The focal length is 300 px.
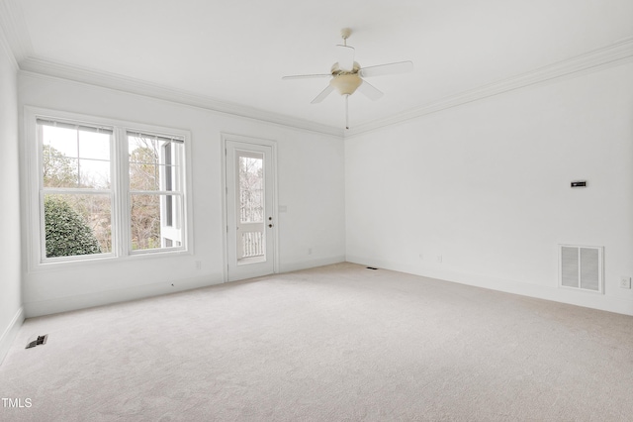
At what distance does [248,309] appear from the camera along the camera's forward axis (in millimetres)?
3508

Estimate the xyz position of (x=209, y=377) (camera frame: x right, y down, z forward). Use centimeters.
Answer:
(-74, 115, 211)

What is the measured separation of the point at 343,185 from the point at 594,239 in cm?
402

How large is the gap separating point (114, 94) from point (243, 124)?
5.86 feet

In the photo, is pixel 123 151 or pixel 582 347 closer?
pixel 582 347

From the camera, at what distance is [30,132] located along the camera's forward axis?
10.8 ft

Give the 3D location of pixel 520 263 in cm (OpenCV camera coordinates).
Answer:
(266, 69, 398)

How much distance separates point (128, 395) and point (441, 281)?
4.14m

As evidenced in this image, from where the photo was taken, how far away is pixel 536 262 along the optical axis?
3838mm

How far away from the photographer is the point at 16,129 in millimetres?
3141

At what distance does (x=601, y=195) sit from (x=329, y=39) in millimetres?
3382

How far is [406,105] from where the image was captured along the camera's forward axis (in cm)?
491

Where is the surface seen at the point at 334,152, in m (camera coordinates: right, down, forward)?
(0.37, -1.20, 6.23)

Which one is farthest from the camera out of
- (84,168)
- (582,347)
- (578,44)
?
(84,168)

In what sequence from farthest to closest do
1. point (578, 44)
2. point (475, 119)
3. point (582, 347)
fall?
point (475, 119) → point (578, 44) → point (582, 347)

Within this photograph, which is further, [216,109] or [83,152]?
[216,109]

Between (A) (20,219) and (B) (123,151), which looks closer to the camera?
(A) (20,219)

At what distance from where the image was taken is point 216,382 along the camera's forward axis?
205 cm

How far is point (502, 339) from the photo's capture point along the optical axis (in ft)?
8.72

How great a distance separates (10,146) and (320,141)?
4390 millimetres

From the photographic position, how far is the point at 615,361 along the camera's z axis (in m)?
2.26

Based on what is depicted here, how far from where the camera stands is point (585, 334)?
2736mm

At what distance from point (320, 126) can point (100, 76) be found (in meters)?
3.51
